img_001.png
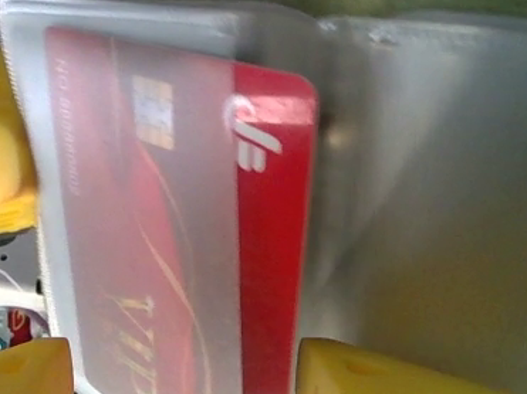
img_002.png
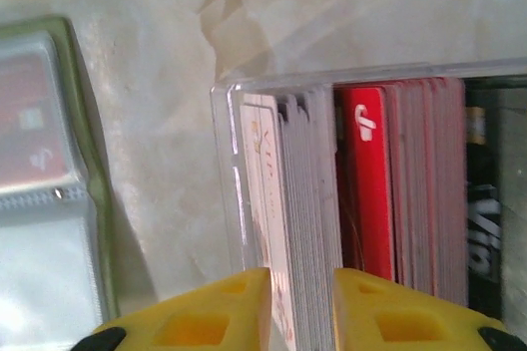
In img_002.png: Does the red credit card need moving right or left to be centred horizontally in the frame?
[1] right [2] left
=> [1]
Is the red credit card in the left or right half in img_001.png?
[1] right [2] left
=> [2]
